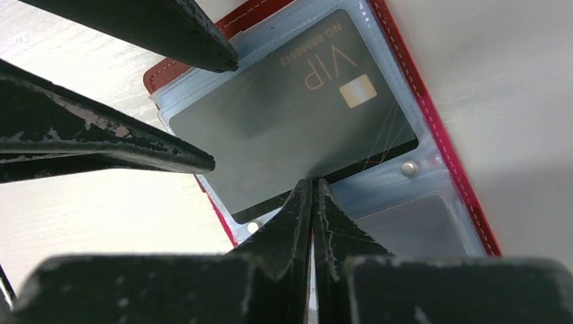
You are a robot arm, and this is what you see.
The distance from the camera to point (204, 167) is 127 mm.
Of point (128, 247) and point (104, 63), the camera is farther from point (128, 247).
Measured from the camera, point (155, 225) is 197 mm away.
